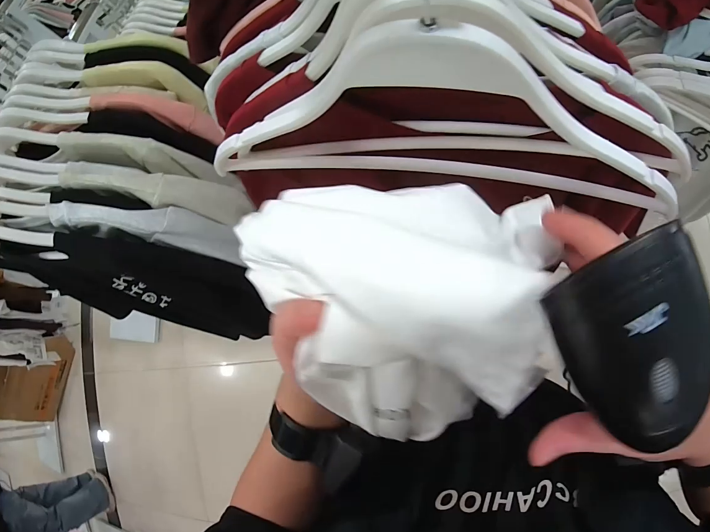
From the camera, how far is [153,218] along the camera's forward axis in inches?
13.19

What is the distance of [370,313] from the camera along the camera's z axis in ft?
0.625

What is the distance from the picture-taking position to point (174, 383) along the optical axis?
1.549 meters

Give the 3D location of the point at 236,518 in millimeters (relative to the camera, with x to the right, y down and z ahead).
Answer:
(-121, 244, 302)

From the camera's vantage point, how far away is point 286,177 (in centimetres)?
37.2

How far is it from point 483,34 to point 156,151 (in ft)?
1.191

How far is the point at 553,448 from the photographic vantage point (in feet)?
0.484

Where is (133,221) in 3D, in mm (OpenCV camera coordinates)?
(-211, -48, 321)

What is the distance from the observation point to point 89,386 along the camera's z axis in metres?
1.697

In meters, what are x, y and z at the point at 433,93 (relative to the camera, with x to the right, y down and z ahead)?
(0.047, -0.109, 0.218)

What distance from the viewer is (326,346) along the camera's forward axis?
213mm

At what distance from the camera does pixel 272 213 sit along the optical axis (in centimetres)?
22.1

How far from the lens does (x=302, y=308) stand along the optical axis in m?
0.219
